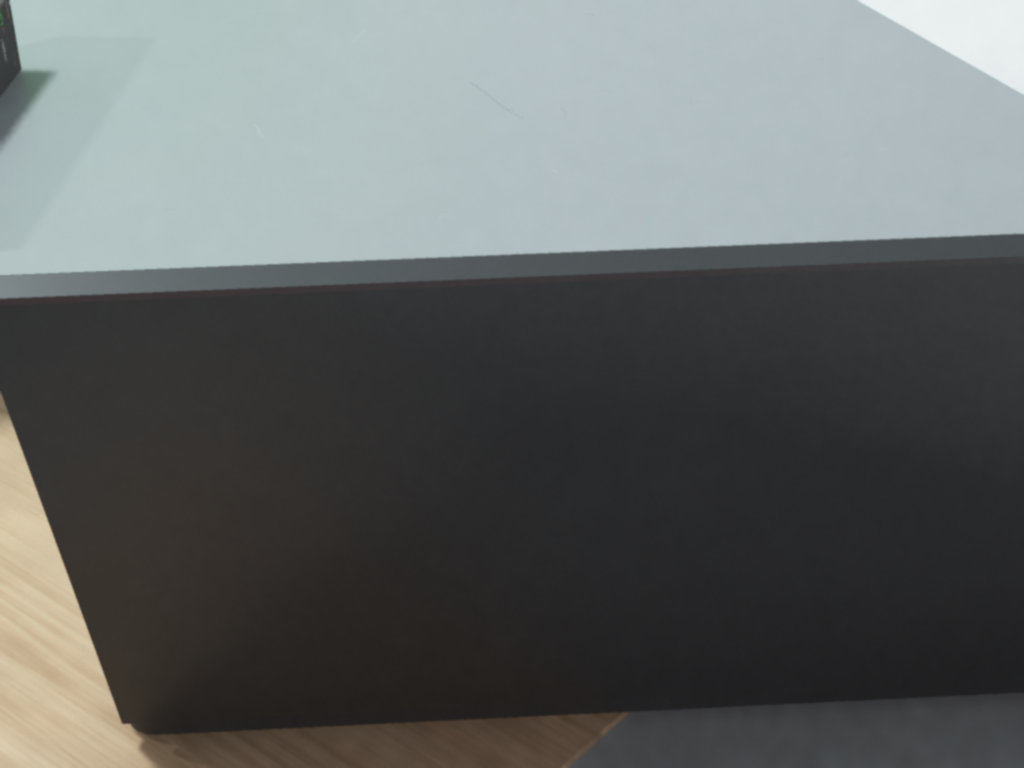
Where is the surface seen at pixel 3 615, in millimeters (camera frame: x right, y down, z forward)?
(-157, 71, 586)

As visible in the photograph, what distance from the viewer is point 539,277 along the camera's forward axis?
1.269 ft

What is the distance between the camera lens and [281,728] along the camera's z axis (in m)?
0.540

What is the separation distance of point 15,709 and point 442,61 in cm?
47.9

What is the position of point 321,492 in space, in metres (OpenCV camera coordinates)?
(-0.045, 0.025, 0.445)

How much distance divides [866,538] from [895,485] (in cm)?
2.4

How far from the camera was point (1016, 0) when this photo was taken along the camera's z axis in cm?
286.9

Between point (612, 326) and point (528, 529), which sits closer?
point (612, 326)

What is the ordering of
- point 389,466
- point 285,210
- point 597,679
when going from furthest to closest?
point 285,210 > point 597,679 > point 389,466

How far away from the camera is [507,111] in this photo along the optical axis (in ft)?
2.926

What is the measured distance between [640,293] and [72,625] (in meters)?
0.266

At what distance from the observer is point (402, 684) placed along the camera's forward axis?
52.4 centimetres

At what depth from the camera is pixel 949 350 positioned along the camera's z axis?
0.413 m

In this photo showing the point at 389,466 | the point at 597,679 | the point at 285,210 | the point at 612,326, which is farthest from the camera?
the point at 285,210

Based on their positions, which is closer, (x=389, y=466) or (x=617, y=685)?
(x=389, y=466)

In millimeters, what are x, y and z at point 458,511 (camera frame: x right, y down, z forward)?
(-13, 31, 454)

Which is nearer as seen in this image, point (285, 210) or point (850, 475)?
point (850, 475)

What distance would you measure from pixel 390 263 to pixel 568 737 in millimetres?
198

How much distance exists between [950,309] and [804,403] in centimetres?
4.2

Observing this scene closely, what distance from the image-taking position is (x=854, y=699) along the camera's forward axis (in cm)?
54.4

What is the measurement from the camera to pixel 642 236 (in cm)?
78.7

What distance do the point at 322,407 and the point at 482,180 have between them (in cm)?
42.7

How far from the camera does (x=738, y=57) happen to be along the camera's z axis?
93.9 cm
